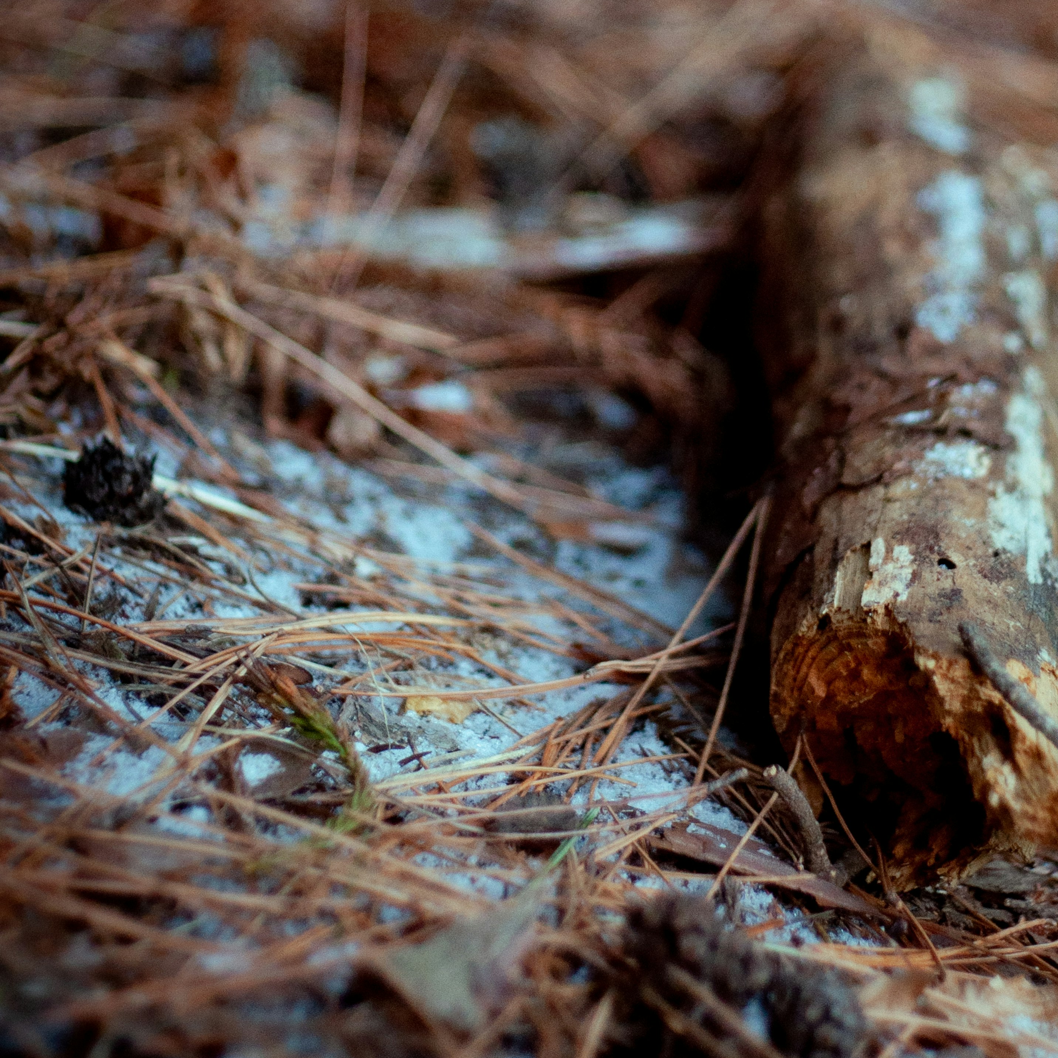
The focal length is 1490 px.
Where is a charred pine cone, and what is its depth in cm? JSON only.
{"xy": [744, 993], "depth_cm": 32.1}
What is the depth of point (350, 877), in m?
0.328
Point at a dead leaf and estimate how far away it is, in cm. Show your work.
Pixel: (466, 961)
Endpoints: (409, 1003), (552, 888)
Apparent size = sqrt((552 - 409)**2 + (1003 - 888)**2) = 184 px
Actual size ~ 3.9 cm
Distance = focal length * actual size / apparent size = 1490 * 3.9 / 184 = 31.6 cm
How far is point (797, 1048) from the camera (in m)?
0.319
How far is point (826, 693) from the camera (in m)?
0.371
